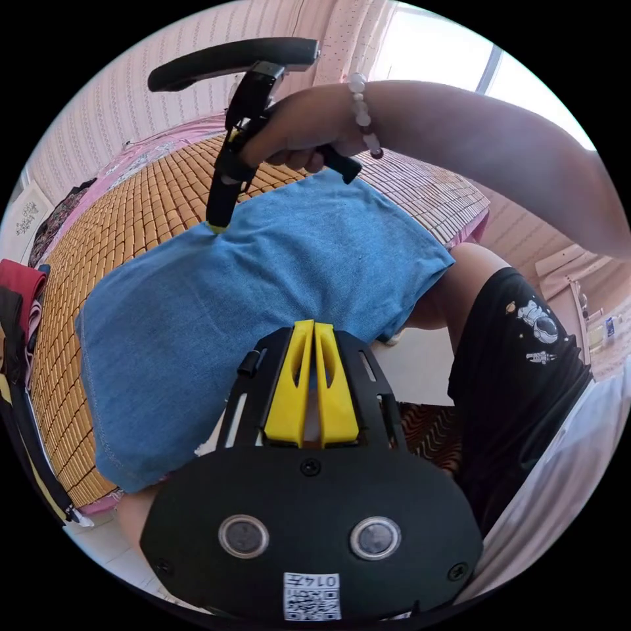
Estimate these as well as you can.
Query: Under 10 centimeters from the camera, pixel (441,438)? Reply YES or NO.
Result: NO
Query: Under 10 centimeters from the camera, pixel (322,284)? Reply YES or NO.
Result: NO
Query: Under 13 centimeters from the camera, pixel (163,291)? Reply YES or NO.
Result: NO
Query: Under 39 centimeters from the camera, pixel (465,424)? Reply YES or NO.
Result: YES
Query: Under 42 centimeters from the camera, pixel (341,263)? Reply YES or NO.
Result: YES
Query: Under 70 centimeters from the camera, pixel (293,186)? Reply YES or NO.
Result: YES
